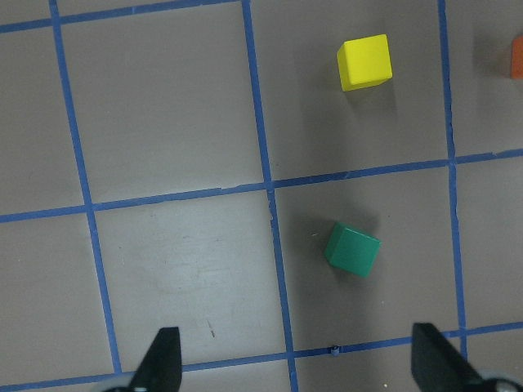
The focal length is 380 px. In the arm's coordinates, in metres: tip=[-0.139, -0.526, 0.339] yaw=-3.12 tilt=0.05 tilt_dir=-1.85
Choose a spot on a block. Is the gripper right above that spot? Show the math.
Block: pixel (364, 57)
Going straight down, the gripper lands at: (271, 223)
Offset right in the picture: about 0.108 m
Offset up in the picture: about 0.196 m
Picture right, in the arm's axes = (cos(yaw), sin(yaw)) = (cos(-3.12), sin(-3.12)) = (-1.000, -0.022)
Picture up, in the arm's axes = (-sin(yaw), cos(yaw)) = (0.022, -1.000)
Move = offset right * picture right + offset up * picture up = 0.108 * (-1.000, -0.022) + 0.196 * (0.022, -1.000) = (-0.104, -0.198) m
New position = tip + move = (-0.139, -0.526) + (-0.104, -0.198) = (-0.243, -0.724) m
Length of the move = sqrt((-0.104)^2 + (-0.198)^2) = 0.224 m
Lined up (within 0.02 m)? 0.224 >= 0.02, so no
